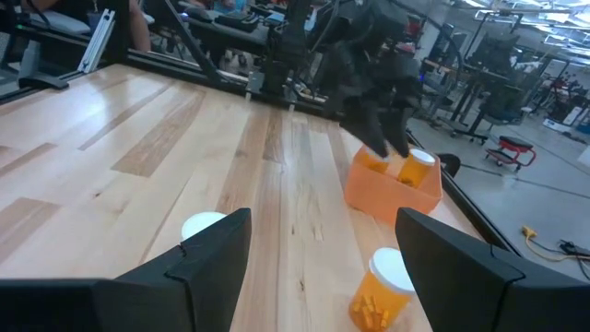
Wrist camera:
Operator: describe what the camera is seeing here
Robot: A gripper is over a wooden tabletop with orange pill bottles, some in an orange bin being reached by a second dark robot arm, in a cluttered workshop.
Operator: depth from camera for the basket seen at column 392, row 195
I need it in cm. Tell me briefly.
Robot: 41.1 centimetres from the camera.
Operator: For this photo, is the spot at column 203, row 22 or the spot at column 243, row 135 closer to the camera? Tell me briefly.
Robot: It's the spot at column 243, row 135.
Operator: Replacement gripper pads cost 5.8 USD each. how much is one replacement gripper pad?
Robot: One replacement gripper pad costs 5.8 USD.
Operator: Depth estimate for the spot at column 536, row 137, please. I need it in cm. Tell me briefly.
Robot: I'd say 460.2 centimetres.
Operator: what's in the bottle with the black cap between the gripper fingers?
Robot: The cap on that bottle is white, not black, and there look to be orange pills or capsules inside.
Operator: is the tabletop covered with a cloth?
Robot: No, it's bare wood.
